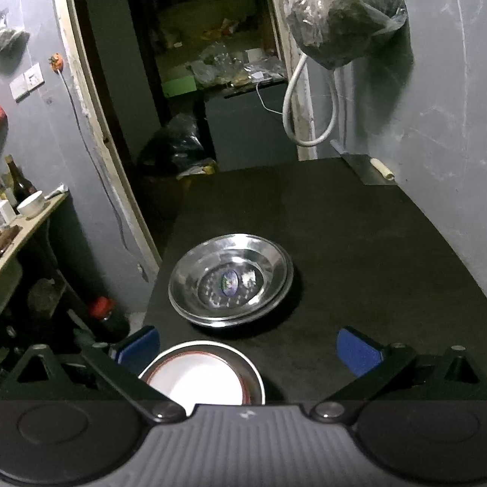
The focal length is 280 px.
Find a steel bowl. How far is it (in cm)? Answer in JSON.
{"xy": [231, 276], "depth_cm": 38.8}
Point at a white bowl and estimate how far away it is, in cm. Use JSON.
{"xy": [32, 206], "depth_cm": 79.1}
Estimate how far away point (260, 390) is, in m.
0.214
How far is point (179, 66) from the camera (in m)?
1.658
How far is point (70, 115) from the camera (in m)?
0.757
